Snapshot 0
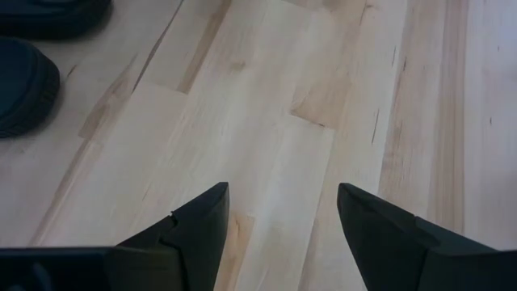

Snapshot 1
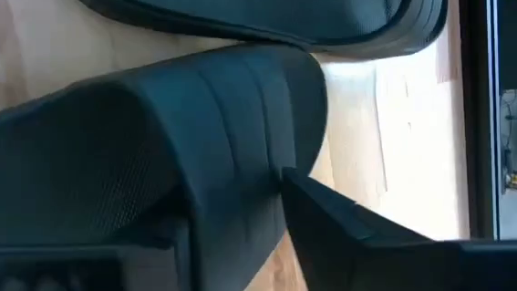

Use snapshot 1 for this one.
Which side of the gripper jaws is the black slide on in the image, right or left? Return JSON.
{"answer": "right"}
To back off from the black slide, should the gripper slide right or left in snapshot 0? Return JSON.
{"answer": "right"}
